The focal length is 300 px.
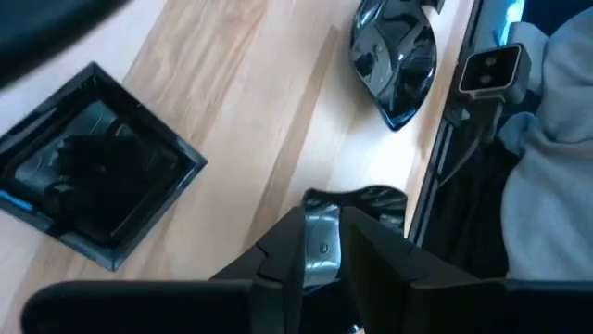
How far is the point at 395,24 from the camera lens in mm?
215

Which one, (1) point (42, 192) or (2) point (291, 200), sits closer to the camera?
(1) point (42, 192)

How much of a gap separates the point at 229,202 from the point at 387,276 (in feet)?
0.387

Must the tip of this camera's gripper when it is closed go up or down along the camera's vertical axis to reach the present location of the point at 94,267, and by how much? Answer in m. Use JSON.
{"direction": "down", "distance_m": 0.025}

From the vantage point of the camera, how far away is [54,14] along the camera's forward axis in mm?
123

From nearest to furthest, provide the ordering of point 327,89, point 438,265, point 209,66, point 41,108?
1. point 438,265
2. point 41,108
3. point 209,66
4. point 327,89

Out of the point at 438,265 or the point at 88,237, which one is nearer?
the point at 438,265

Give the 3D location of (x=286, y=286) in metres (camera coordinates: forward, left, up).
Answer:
(0.060, 0.002, -0.023)

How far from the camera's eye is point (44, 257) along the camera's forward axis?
0.125m

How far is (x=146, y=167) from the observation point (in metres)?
0.137

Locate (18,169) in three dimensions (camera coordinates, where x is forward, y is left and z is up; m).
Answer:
(0.115, 0.108, 0.000)

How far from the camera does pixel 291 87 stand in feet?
0.617

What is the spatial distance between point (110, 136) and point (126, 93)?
0.020 m

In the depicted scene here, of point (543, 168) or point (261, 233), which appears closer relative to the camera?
point (261, 233)

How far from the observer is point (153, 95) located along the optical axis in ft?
0.476

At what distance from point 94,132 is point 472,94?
0.278 metres

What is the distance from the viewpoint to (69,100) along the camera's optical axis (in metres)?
0.120

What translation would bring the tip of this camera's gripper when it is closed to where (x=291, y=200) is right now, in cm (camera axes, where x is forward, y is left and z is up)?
(8.2, 1.5, 0.0)

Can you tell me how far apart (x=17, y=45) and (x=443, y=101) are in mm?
294

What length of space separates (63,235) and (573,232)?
691mm

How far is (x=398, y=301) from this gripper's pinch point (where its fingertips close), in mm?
50

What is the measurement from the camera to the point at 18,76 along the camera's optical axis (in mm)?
118

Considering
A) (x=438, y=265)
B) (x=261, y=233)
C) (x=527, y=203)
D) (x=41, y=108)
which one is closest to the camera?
(x=438, y=265)

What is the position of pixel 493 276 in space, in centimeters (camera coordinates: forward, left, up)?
(59.5, -39.0, -21.2)

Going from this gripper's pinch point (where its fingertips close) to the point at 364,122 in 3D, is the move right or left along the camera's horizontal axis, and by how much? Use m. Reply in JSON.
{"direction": "right", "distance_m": 0.039}

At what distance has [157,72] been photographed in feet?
0.477

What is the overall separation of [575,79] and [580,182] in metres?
0.189
